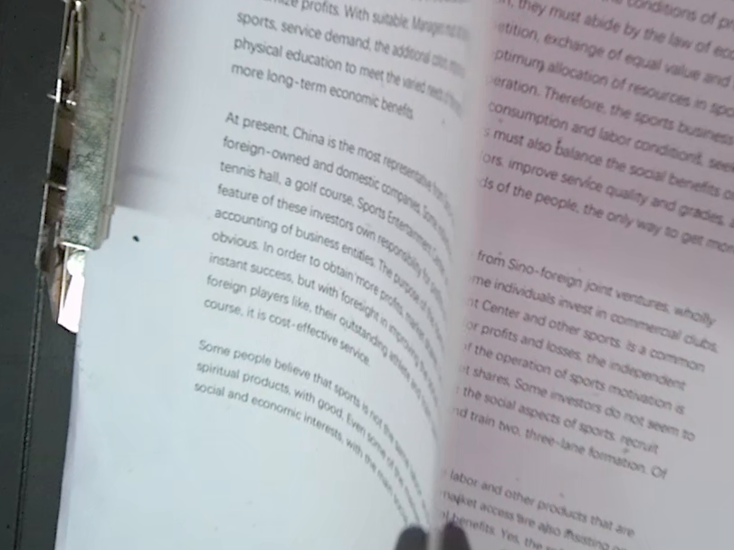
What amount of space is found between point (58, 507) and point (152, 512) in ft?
0.11

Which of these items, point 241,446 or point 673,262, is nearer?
point 673,262

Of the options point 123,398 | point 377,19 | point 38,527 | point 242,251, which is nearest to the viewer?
point 377,19

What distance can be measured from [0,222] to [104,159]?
0.137ft

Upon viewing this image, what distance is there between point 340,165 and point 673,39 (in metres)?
0.09

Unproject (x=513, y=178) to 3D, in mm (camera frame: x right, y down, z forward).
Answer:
(40, -25, 160)

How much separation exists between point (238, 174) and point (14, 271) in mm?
80

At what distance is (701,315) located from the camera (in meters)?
0.16

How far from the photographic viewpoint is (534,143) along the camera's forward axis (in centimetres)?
15.7

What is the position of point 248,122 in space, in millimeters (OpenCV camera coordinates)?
(-32, -40, 168)

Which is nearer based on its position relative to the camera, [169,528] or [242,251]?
[242,251]

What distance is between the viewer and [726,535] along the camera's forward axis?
175 mm

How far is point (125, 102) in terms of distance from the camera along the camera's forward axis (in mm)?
173

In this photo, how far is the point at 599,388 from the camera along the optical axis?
0.17m

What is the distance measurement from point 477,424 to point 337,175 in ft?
0.26

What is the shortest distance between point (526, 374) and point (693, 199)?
0.213 feet

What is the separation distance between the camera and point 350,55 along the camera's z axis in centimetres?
15.7

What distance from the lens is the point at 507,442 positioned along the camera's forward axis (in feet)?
0.59

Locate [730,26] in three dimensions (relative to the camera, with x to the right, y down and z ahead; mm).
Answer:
(93, -59, 141)

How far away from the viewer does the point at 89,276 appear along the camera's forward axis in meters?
0.19

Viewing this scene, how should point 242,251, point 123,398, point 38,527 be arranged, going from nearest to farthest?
point 242,251 → point 123,398 → point 38,527

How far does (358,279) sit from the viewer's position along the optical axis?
170 mm

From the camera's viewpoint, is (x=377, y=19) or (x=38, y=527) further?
(x=38, y=527)
